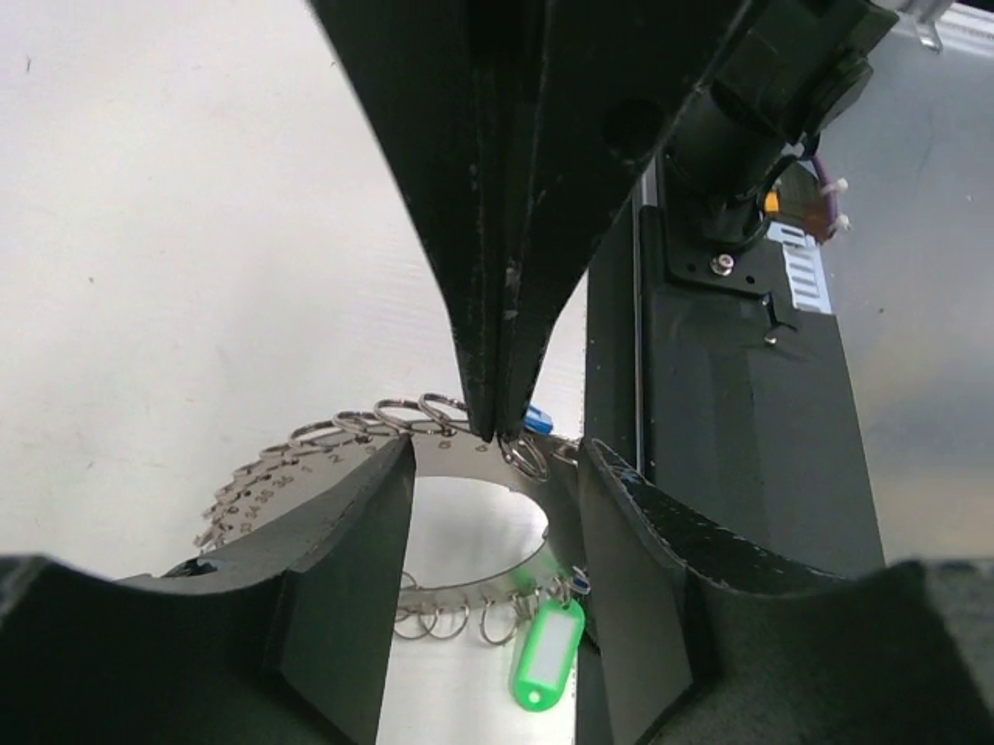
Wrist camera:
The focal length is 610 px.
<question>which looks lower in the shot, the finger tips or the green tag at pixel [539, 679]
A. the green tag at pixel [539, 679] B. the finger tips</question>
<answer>A</answer>
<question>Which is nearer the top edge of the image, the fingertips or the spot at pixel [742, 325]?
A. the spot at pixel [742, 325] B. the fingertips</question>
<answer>A</answer>
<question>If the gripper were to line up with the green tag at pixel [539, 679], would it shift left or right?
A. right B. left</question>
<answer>A</answer>
